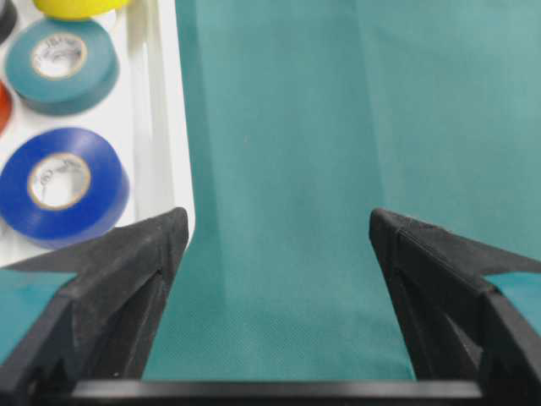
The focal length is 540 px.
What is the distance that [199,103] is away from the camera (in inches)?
14.38

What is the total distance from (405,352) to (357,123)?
147 millimetres

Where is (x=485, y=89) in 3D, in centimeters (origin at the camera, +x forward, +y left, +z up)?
(36.2, -15.1, 7.4)

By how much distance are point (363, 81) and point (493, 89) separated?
0.286ft

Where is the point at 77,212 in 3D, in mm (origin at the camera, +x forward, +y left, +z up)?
(314, 108, -8)

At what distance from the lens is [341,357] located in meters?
0.293

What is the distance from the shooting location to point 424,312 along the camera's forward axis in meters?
0.133

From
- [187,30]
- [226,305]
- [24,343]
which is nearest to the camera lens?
[24,343]

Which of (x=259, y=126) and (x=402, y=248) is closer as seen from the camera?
(x=402, y=248)

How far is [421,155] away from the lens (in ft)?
1.124

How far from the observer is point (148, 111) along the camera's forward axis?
0.362 m

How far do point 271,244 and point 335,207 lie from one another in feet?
0.148

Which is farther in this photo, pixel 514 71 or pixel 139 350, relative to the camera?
pixel 514 71

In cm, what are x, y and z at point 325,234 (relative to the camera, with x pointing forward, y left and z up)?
(32.3, -3.8, -2.1)

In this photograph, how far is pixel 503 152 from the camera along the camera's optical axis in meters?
0.341

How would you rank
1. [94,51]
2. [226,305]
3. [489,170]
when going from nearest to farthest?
1. [226,305]
2. [489,170]
3. [94,51]

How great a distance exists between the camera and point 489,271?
10.3 centimetres

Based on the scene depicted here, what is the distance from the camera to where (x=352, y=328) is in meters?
0.299

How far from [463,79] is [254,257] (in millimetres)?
189

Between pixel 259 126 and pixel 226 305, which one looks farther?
pixel 259 126

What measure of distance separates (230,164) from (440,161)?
0.438ft

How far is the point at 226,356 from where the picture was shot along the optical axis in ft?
0.972
